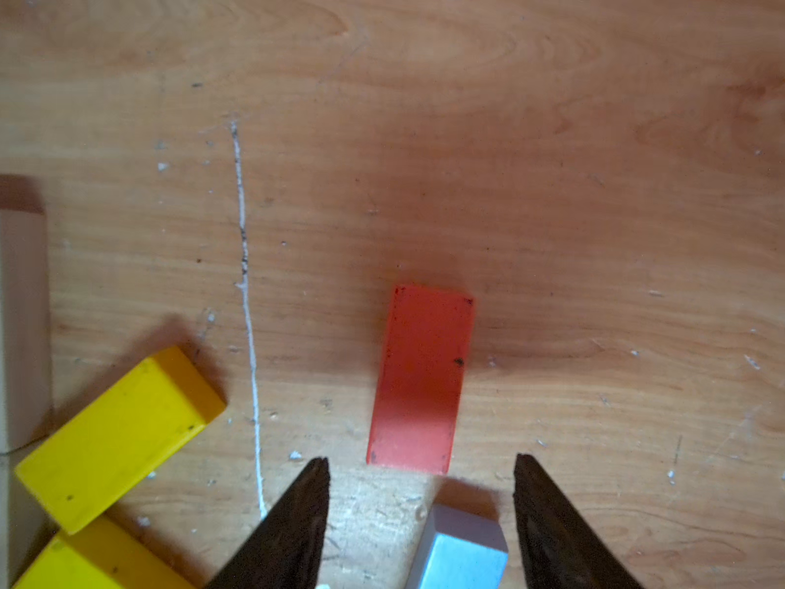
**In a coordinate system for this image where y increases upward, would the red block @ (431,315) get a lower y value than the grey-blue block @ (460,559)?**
no

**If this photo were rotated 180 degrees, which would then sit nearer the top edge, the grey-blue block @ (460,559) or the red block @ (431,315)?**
the grey-blue block

